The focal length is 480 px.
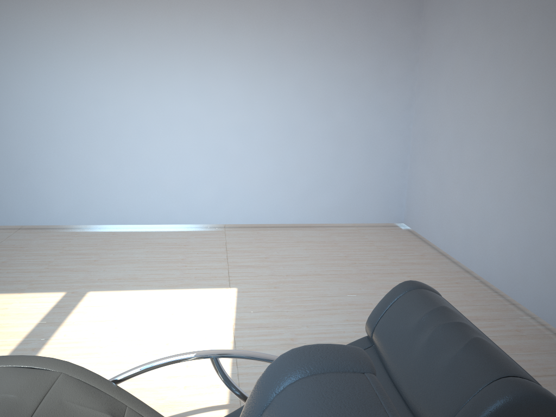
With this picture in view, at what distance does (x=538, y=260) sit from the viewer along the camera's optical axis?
3664mm

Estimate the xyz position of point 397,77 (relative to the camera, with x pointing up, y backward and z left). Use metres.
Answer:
(1.57, -5.80, -1.44)

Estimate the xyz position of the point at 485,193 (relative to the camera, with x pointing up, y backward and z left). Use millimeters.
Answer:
(135, -4367, -1884)

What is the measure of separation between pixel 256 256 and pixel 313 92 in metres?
2.11

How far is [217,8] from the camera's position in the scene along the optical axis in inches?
211

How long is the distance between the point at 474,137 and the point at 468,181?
0.42m

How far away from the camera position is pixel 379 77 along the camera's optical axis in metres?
5.77

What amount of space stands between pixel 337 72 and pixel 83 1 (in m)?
2.90

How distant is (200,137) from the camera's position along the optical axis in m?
5.66

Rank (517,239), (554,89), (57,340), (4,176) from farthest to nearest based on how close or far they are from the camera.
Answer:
(4,176)
(517,239)
(554,89)
(57,340)

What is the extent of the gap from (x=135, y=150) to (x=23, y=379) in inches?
169

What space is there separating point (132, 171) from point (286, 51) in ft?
7.46

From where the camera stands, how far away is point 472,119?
458cm

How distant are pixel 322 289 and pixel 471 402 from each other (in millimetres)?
2946

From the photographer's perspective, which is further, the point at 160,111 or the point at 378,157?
the point at 378,157

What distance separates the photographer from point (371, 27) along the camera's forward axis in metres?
5.62

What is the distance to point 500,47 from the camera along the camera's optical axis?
4.14 m

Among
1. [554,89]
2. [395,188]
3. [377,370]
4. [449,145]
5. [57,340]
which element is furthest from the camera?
[395,188]

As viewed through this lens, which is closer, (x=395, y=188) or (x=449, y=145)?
(x=449, y=145)

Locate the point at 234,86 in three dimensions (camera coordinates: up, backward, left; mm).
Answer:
(1417, -5571, 499)

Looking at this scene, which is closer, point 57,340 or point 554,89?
point 57,340

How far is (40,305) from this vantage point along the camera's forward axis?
12.1ft

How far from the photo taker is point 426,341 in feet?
4.96
